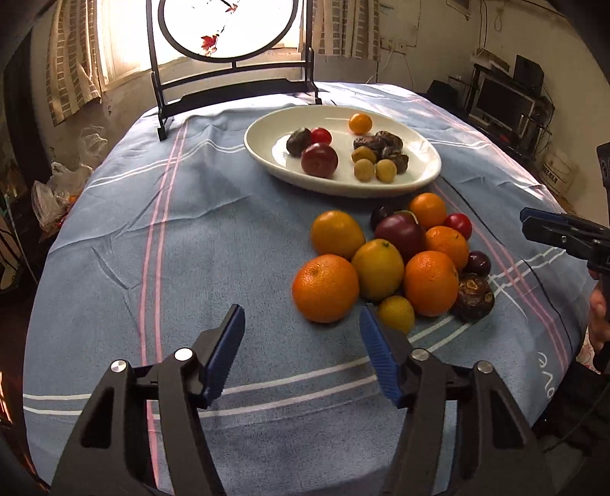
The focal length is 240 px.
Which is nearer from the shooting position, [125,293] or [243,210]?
[125,293]

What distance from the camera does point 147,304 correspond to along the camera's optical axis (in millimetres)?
151

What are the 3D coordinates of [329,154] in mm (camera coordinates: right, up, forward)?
(28, 99, 226)

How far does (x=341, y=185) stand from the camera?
0.636 ft

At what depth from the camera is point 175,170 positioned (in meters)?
0.271

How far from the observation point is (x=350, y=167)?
0.268 metres

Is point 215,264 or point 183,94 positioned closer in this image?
point 215,264

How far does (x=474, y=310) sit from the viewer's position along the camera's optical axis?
131mm

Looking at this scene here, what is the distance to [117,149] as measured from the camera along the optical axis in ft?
1.088

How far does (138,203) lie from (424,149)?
382 mm

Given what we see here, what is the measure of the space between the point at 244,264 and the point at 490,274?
0.735ft

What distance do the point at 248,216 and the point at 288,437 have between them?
17.8cm

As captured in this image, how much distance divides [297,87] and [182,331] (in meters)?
0.548

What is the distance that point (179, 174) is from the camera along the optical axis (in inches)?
10.33

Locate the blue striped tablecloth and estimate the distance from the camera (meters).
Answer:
(191,229), 0.203 meters

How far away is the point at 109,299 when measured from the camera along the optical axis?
148 mm

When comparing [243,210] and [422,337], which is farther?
[243,210]

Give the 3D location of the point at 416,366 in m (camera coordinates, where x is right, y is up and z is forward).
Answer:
(0.040, -0.040, 0.068)
